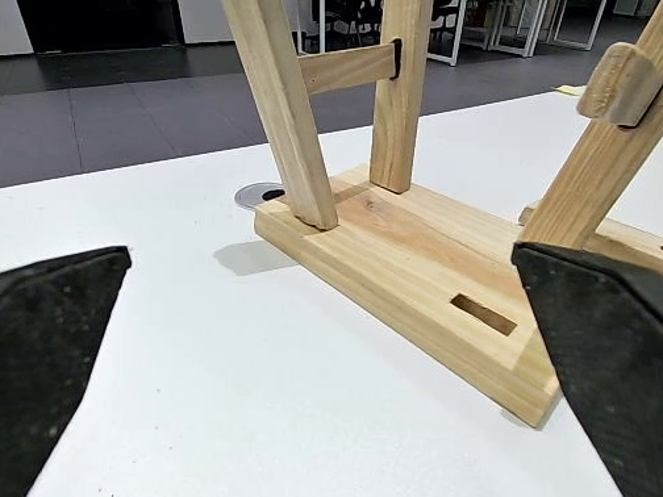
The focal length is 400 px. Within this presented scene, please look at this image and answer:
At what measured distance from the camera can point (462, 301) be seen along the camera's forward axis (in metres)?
0.244

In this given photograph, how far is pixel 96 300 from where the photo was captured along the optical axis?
0.086 m

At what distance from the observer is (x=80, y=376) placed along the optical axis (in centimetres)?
8.1

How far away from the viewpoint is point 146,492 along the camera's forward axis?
173 millimetres

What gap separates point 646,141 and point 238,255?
0.899 feet

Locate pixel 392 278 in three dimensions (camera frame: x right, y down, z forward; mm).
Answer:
(41, 20, 265)

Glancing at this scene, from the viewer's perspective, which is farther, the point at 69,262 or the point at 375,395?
the point at 375,395

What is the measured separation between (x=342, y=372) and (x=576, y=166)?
175mm

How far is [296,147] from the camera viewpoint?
26.2 cm

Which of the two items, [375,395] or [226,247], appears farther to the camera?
[226,247]

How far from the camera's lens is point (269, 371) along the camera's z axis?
0.227m

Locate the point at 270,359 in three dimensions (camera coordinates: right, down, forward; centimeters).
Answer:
(-3.6, 6.5, 23.5)

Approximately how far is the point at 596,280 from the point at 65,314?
9.6 centimetres

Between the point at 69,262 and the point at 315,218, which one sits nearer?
the point at 69,262

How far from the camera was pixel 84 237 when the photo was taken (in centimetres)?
34.7

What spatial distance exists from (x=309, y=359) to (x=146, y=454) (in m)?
0.091

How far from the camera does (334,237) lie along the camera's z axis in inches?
11.95
